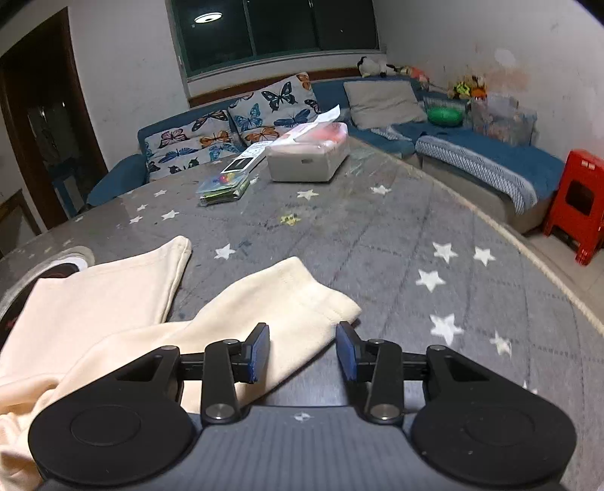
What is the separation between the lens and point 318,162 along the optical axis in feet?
1.120

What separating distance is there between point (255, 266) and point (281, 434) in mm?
199

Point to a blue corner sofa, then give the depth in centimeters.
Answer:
(471,150), 120.5 centimeters

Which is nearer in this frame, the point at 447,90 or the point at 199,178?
the point at 199,178

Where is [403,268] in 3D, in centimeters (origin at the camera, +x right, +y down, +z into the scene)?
(8.0, 0.6, 21.2)

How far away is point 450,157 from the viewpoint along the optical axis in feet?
4.141

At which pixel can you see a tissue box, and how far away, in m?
(308, 156), 0.342 m

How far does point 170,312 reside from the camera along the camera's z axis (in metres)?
0.213

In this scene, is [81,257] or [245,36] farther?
[245,36]

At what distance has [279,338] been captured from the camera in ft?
0.496

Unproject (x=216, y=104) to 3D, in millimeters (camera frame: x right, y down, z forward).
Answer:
(-599, -1102, 1696)

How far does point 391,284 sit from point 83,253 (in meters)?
0.426

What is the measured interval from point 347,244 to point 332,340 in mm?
112

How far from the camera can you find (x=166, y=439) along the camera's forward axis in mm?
43

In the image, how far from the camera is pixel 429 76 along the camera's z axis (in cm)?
193.9

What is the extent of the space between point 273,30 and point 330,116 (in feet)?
8.835

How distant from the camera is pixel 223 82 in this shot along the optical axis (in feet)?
6.765

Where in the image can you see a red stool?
[575,204]

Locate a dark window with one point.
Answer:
[279,30]

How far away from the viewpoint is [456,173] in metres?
1.268

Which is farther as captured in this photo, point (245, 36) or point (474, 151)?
point (245, 36)
